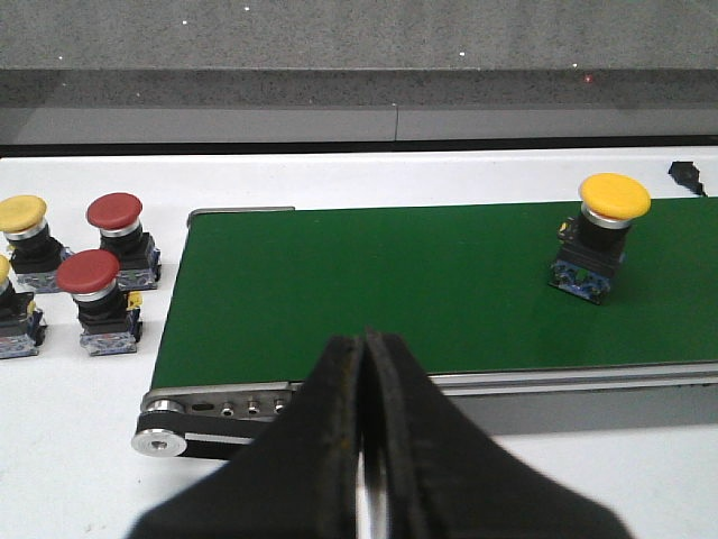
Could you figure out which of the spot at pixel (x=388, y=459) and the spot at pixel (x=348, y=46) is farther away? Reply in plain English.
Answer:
The spot at pixel (x=348, y=46) is further away.
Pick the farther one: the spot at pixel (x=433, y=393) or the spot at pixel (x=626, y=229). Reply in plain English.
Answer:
I'd go with the spot at pixel (x=626, y=229).
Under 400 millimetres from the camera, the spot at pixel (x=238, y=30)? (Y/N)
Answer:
N
